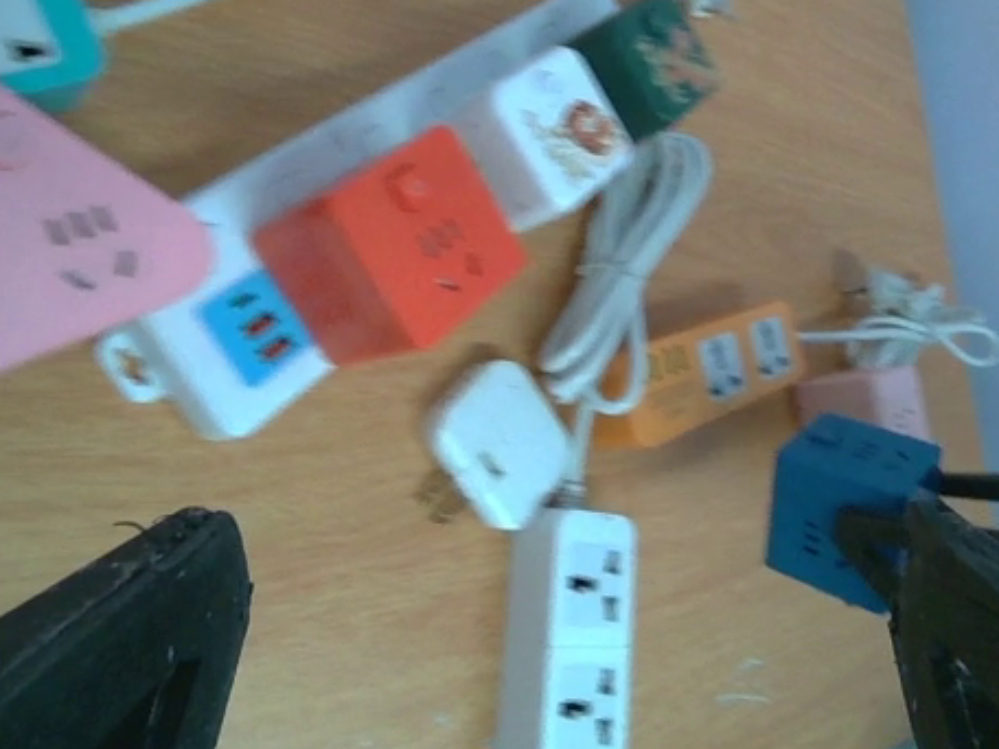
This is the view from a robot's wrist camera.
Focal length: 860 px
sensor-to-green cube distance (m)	0.381
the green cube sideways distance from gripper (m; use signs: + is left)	-0.033
